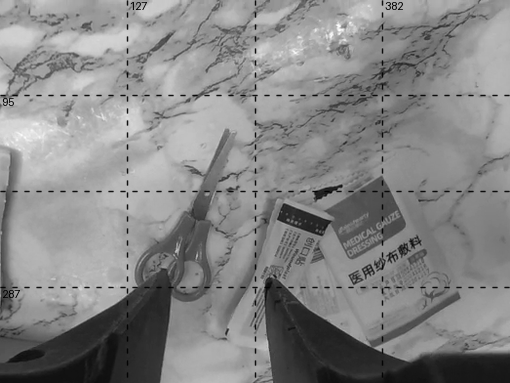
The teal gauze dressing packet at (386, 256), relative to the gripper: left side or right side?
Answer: Right
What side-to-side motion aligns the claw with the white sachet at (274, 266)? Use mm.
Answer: 29 millimetres to the right
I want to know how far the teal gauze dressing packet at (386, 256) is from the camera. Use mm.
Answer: 207 millimetres
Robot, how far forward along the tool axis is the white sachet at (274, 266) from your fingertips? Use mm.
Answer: 32 millimetres
